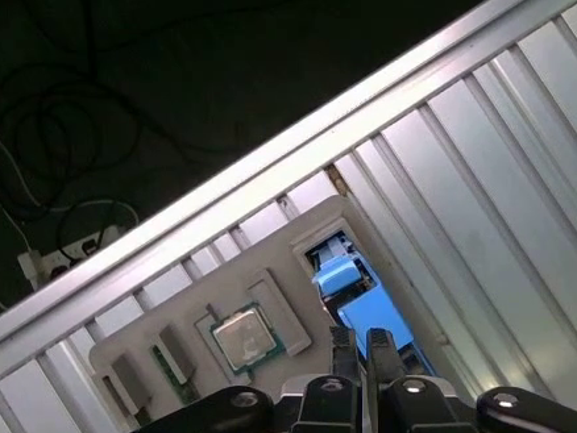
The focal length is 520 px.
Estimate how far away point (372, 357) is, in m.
0.14
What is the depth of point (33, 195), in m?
1.19
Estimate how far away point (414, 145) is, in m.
0.37
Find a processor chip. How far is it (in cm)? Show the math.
Location: (245, 341)
Edges: (232, 316), (259, 363)
Apparent size = √((259 - 232)² + (363 - 316)²) = 54 px
Physical size ≈ 3.6 cm
Depth = focal length · physical size / apparent size = 520 · 3.6 / 54 = 34.7 cm
